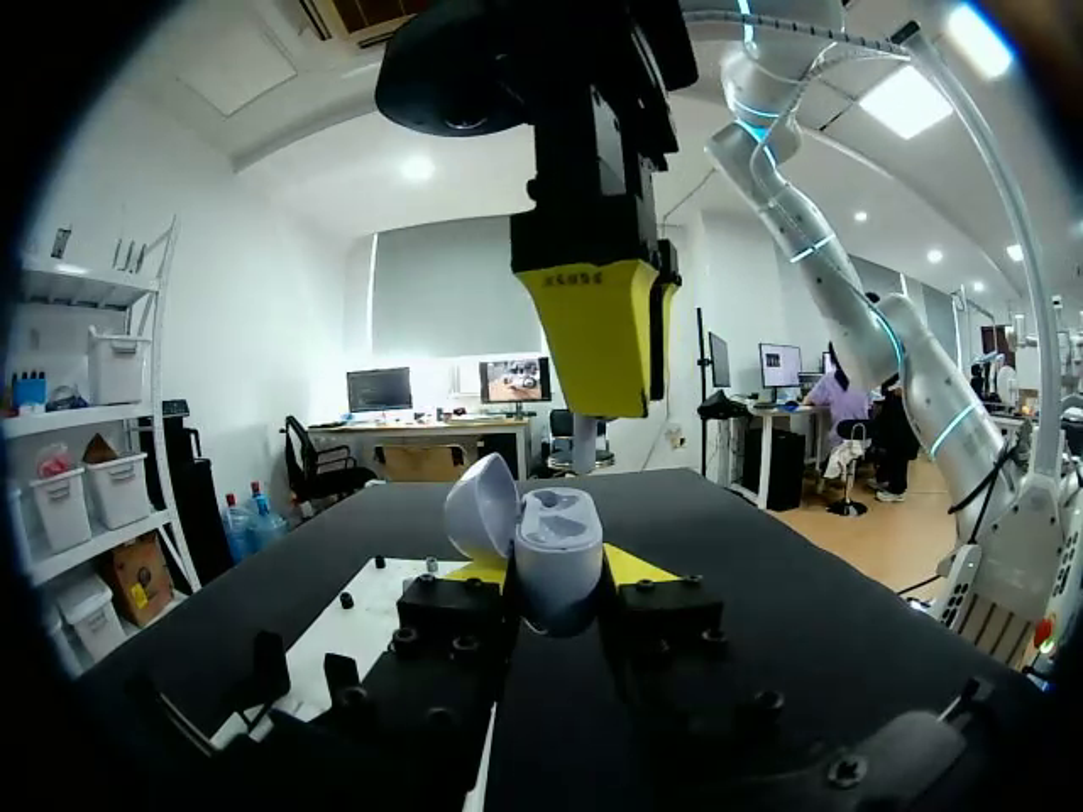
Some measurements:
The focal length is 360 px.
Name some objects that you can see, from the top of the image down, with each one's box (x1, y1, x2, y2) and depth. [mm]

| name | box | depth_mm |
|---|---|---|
| computer monitor | [709, 333, 731, 389] | 2204 |
| computer monitor | [760, 343, 802, 387] | 2349 |
| computer monitor | [479, 357, 552, 404] | 2632 |
| computer monitor | [347, 367, 413, 413] | 2582 |
| wooden desk | [724, 396, 829, 509] | 1988 |
| black office chair | [547, 409, 614, 475] | 1873 |
| black office chair | [279, 416, 377, 504] | 1823 |
| wooden desk | [308, 418, 531, 480] | 2341 |
| black computer tower | [741, 430, 805, 511] | 2051 |

